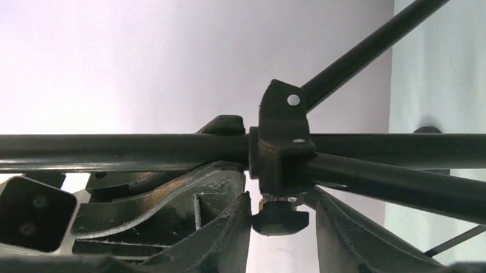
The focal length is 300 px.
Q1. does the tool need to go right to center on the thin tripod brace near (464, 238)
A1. Yep

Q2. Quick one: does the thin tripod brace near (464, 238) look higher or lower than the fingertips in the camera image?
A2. Lower

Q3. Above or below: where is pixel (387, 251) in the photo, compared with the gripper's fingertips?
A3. Below

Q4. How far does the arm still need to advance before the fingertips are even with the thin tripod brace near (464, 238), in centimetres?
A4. 7.9 centimetres

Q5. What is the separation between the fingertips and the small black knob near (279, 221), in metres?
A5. 0.014 metres

